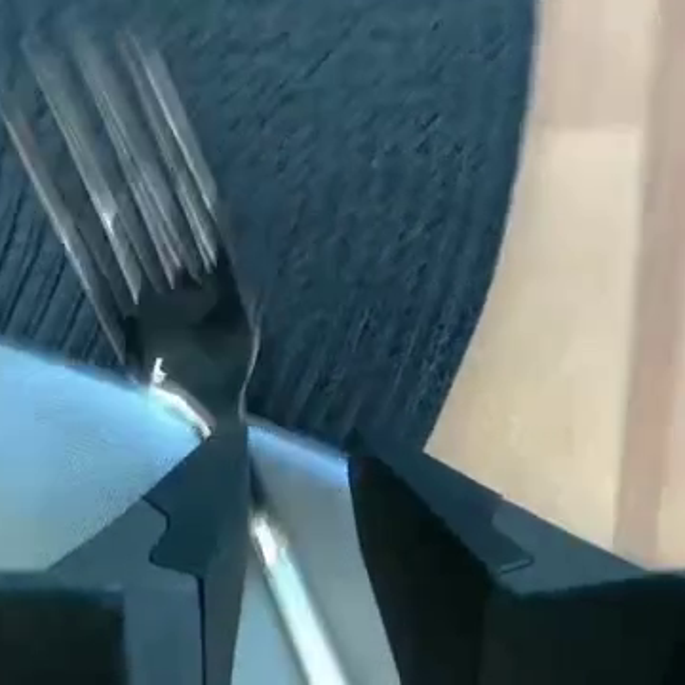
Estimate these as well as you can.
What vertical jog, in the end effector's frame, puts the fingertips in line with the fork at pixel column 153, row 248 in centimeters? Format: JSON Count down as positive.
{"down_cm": -3.5}
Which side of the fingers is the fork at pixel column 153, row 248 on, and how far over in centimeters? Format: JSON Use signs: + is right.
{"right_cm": -2.7}
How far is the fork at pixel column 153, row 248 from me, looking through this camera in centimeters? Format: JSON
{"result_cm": 10.7}
